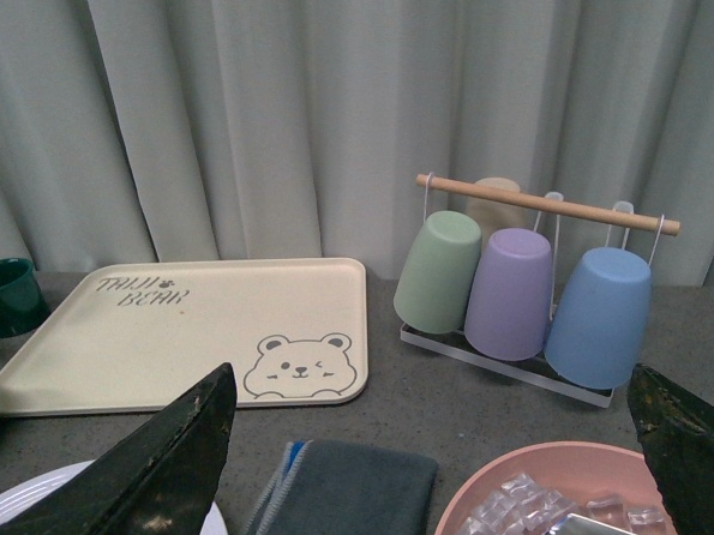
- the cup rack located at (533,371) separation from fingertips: 424 millimetres
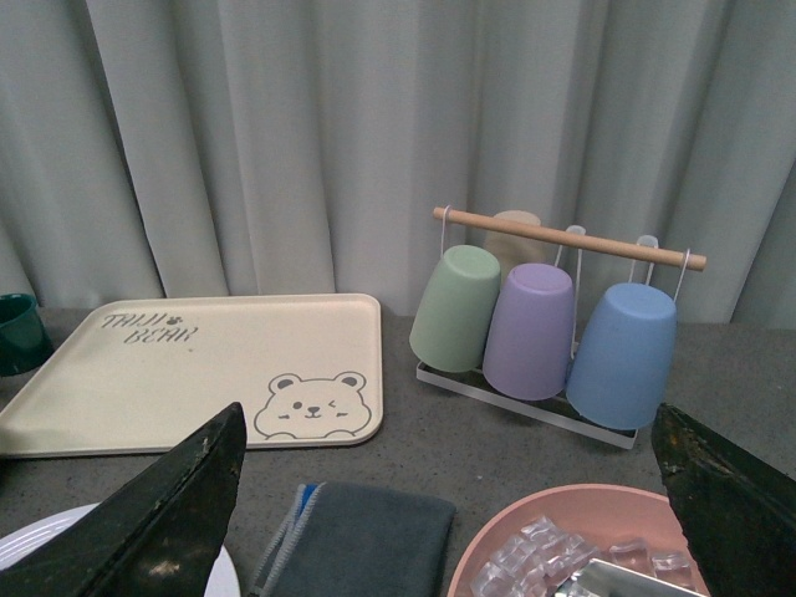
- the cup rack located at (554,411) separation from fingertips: 423 millimetres
